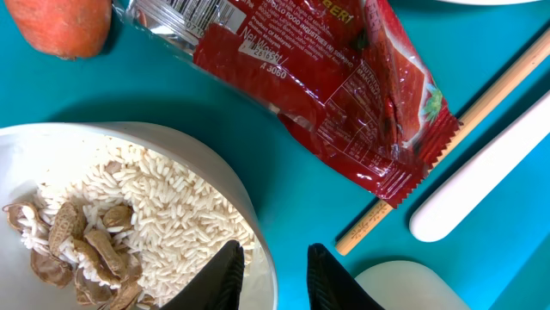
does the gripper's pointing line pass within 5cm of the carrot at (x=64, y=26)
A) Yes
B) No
B
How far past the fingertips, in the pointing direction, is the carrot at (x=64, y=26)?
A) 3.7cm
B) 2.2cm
B
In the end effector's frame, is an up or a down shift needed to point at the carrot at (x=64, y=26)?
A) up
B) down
A
